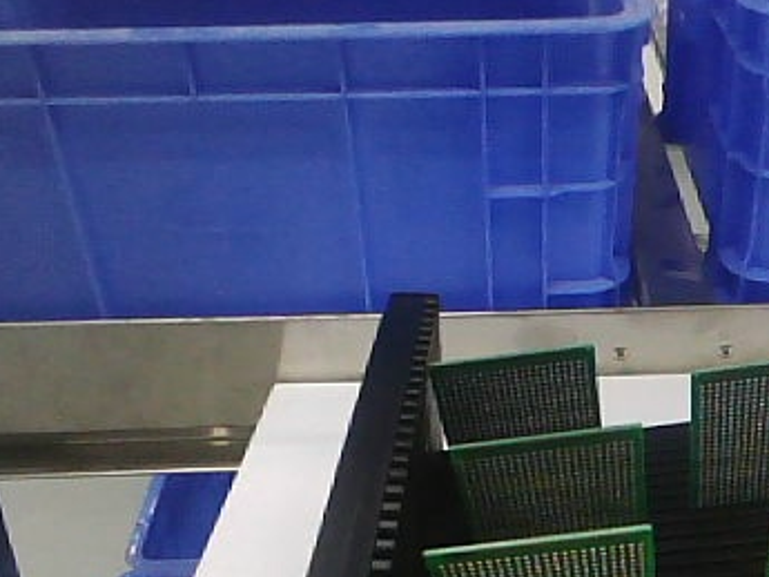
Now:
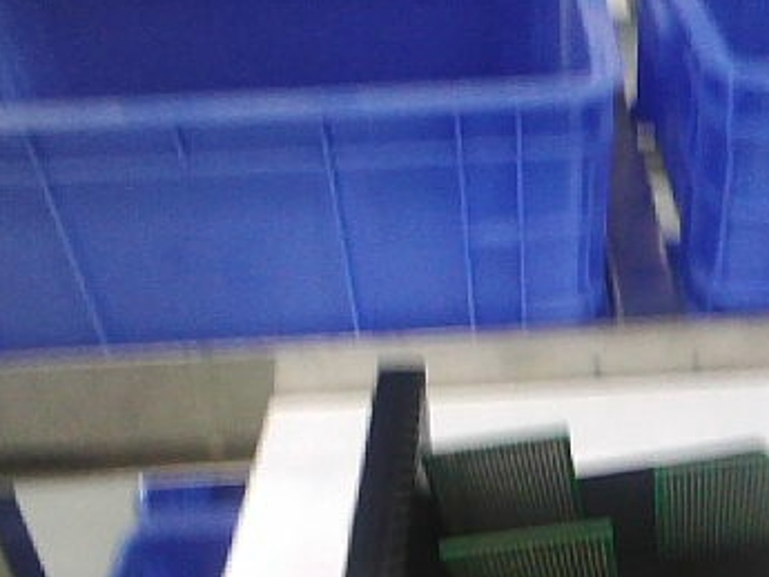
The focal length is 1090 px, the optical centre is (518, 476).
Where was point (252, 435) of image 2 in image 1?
[252, 425]
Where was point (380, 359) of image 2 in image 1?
hidden
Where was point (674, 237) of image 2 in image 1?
[702, 239]
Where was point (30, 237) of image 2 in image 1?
[30, 184]
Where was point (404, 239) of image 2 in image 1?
[422, 199]
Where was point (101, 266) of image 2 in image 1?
[103, 220]
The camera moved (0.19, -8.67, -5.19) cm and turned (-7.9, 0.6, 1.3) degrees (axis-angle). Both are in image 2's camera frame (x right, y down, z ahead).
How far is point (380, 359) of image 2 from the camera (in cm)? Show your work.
Same point in image 1: hidden, so can't triangulate
Depth by eye ≈ 61.7 cm
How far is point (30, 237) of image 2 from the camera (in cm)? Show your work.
Same point in image 1: (30, 184)
Lens distortion: small
With the camera's turn undone = (30, 184) rotated by (7.9, -0.6, -1.3) degrees = (-16, 26)
Parallax in y = 26 - 237 = -211 px
Pixels from centre = 26 - 476 = -450 px
Depth = (focal length * move down - pixels from centre * move ahead) / parallax = (1090 * (-8.67) - (-450) * (-5.19)) / (-211) = (-9450.3 - 2335.5) / (-211) = -11785.8 / (-211) = 55.9 cm
